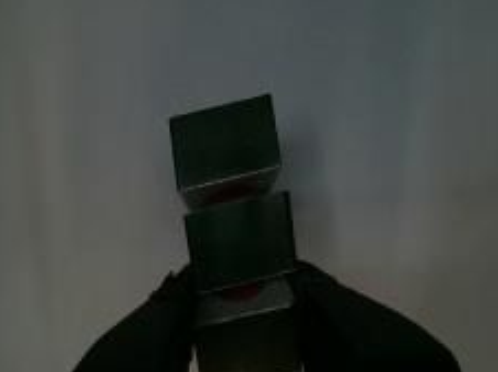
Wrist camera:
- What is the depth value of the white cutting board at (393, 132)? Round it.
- 15 centimetres
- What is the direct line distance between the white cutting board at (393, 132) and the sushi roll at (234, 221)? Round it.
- 9 centimetres
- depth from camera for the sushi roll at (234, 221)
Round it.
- 11 centimetres
